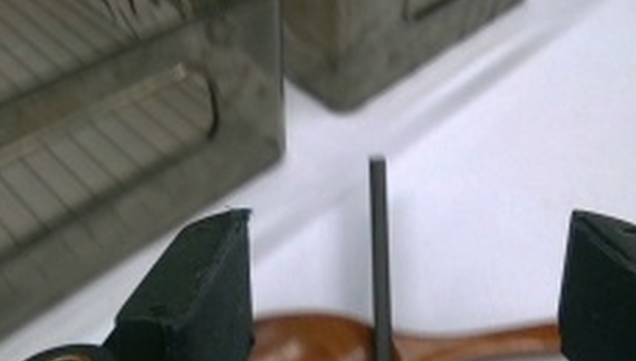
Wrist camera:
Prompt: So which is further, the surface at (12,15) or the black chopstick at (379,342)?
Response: That's the surface at (12,15).

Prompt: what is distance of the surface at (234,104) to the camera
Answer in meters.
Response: The depth is 0.21 m.

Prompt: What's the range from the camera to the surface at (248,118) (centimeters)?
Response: I'd say 22 cm.

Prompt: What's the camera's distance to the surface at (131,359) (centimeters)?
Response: The camera is 7 cm from the surface at (131,359).

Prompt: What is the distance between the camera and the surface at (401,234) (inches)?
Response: The camera is 9 in from the surface at (401,234).

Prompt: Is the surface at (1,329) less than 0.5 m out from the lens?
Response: Yes.

